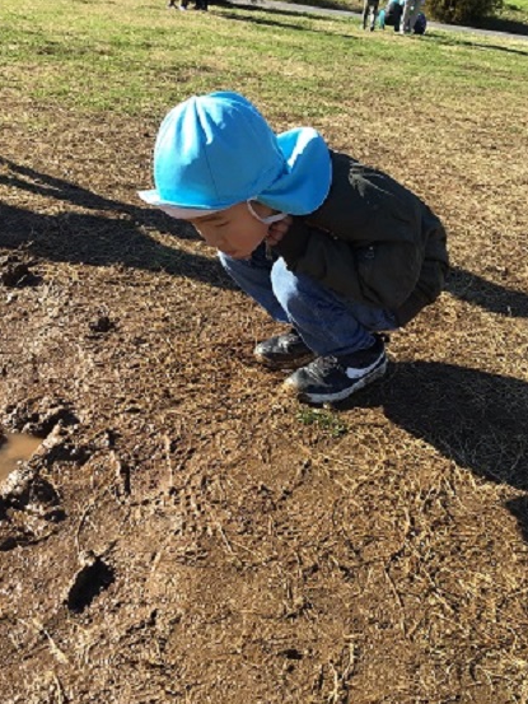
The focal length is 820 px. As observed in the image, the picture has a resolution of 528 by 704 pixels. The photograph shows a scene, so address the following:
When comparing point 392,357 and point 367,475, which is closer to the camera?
point 367,475

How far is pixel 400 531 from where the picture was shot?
238 centimetres

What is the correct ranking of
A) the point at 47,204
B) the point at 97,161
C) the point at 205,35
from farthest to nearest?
the point at 205,35
the point at 97,161
the point at 47,204

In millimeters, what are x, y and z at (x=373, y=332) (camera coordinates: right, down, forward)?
(388, -68, 2895)

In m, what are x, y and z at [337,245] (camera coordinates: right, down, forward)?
(0.22, -0.32, 2.47)

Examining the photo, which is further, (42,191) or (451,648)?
(42,191)

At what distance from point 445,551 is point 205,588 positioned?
71 cm

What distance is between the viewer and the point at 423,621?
209 centimetres

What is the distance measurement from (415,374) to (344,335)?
48 cm

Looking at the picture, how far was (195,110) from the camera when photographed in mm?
2126

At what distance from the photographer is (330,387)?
285 centimetres

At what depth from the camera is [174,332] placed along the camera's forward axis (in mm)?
3233

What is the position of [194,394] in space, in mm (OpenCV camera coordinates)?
(-246, 148, 2870)

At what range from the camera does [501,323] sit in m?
3.59

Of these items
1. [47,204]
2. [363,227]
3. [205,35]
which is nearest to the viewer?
[363,227]

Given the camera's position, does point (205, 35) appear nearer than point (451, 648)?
No

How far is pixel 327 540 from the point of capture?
231 cm

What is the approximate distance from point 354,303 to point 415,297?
0.74 feet

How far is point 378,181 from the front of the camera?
8.25 ft

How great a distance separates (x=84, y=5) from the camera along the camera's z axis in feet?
40.6

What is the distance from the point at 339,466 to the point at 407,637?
664mm

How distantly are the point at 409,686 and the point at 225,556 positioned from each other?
58cm

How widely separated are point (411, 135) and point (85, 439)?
4785 millimetres
